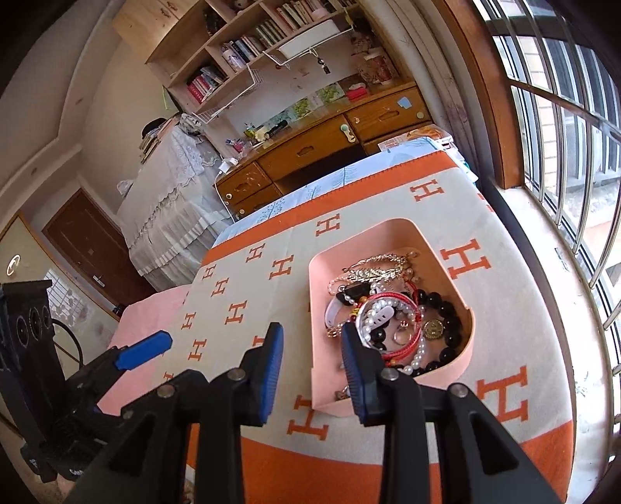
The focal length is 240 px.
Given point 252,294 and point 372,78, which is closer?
point 252,294

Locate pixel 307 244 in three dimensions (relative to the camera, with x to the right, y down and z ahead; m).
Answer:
(-0.007, -0.038, 0.397)

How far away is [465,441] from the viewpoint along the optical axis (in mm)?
41

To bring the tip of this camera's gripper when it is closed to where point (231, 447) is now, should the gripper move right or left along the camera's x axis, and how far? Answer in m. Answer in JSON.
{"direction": "left", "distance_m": 0.021}

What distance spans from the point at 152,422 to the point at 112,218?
3743 mm

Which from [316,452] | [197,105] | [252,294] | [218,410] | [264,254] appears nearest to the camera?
[218,410]

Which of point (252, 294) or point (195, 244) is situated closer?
point (252, 294)

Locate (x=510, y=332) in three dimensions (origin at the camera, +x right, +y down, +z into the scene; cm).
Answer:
(16.7, 5.5, 14.2)

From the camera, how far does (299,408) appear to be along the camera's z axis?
21.1cm

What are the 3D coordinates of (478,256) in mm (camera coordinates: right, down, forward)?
(175, -11, 204)

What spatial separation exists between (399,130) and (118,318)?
2.990 m

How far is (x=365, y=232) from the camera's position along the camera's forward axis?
0.262m

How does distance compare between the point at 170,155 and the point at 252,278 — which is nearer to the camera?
the point at 252,278

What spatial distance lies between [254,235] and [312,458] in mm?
482

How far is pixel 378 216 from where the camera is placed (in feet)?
1.118

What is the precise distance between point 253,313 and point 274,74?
150.0 centimetres

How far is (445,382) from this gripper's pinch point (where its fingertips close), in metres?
0.111

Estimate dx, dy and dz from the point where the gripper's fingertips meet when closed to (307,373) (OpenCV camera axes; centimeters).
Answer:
(-0.5, 7.6, 10.6)

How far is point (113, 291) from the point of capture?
7.832ft

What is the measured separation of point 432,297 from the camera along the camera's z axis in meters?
0.196

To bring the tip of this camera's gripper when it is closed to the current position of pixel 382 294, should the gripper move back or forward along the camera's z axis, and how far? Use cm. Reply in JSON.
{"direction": "forward", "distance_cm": 7.5}

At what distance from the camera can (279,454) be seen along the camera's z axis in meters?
0.181

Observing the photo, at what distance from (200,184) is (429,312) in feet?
4.808

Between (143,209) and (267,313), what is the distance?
1889 millimetres

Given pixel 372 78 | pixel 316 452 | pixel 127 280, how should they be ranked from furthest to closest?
pixel 127 280
pixel 372 78
pixel 316 452

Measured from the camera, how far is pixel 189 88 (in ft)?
3.571

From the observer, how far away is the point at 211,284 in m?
0.515
